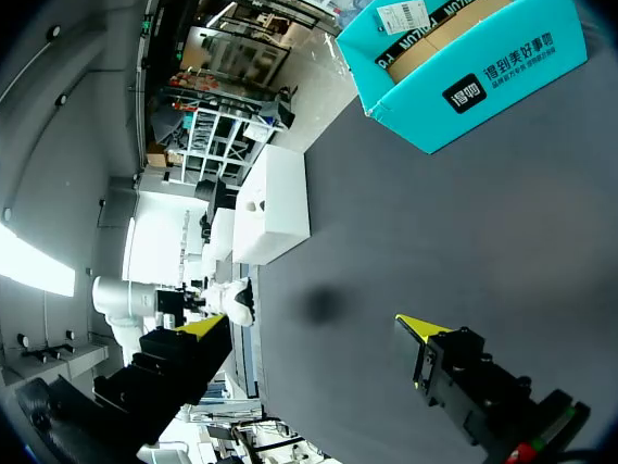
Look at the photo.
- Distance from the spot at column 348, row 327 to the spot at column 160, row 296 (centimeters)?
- approximately 49.5 cm
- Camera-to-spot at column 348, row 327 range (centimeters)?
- approximately 46.8 cm
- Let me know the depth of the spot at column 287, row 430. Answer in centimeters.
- approximately 146.4 cm
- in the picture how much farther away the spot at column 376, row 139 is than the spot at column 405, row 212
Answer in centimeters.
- approximately 8.3 cm
